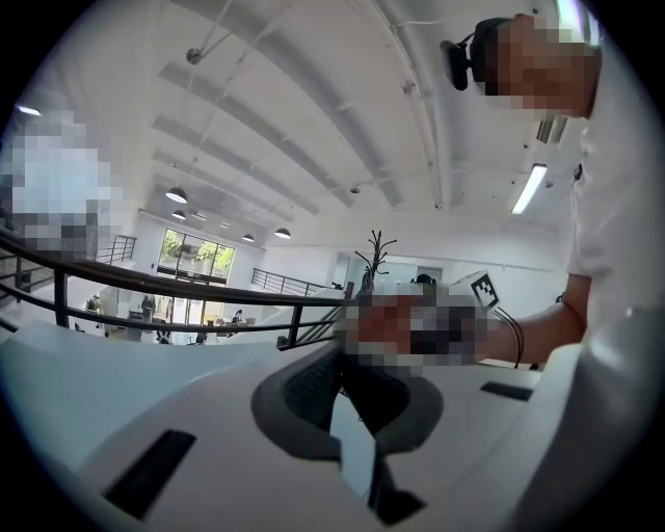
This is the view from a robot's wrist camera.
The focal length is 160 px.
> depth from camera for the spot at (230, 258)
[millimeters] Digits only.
6907
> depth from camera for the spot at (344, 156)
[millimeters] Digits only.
2975
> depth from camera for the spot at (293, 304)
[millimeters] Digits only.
1115
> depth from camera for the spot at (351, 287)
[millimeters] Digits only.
4459
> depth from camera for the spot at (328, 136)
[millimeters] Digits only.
2522
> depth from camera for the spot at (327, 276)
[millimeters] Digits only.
5139
